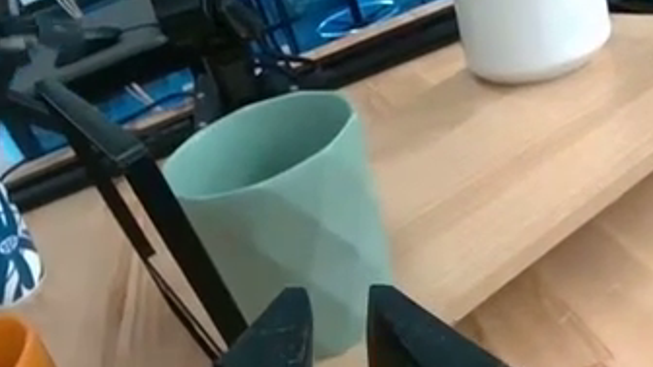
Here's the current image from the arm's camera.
> In this image, which is closer: the spot at pixel (325,65) or the spot at pixel (650,98)?
A) the spot at pixel (325,65)
B) the spot at pixel (650,98)
B) the spot at pixel (650,98)
> So is the spot at pixel (475,191) further from the camera than 74 centimeters, would you say?
A) No
B) Yes
A) No
> How far away does the spot at pixel (20,241) sit from the point where this was shot?
A) 31.2 centimeters
B) 51.6 centimeters
B) 51.6 centimeters
> Pick the nearer of the spot at pixel (434,57) and the spot at pixel (521,10).
A) the spot at pixel (434,57)
B) the spot at pixel (521,10)
B) the spot at pixel (521,10)
> Distance, the spot at pixel (20,241) to the spot at pixel (475,191)?
A) 8.4 centimeters
B) 17.8 centimeters
C) 37.9 centimeters
C) 37.9 centimeters
> How far away from the viewer does the spot at pixel (76,360) sit?
A) 24.2 centimeters
B) 13.9 centimeters
C) 42.2 centimeters
C) 42.2 centimeters
> How far apart are the spot at pixel (650,98) and the spot at pixel (325,65) in real space, point to point?
A) 75.2 centimeters
B) 41.6 centimeters
B) 41.6 centimeters
> Q: distance between the spot at pixel (76,360) and the spot at pixel (521,10)?
A) 112.7 centimeters
B) 65.7 centimeters
C) 38.3 centimeters
D) 22.3 centimeters
C) 38.3 centimeters
